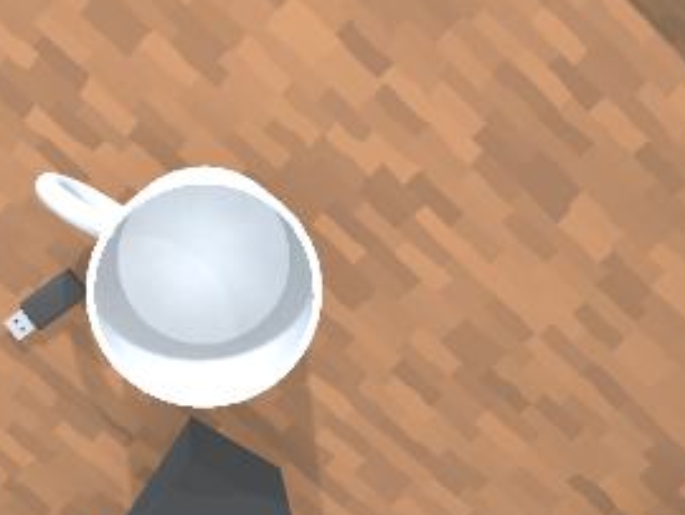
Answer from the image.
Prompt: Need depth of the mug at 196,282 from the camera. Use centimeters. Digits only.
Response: 39.0

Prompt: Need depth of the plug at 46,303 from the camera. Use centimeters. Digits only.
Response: 37.3

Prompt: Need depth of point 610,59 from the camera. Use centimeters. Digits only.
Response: 41.3

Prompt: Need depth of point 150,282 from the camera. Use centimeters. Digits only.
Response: 38.6

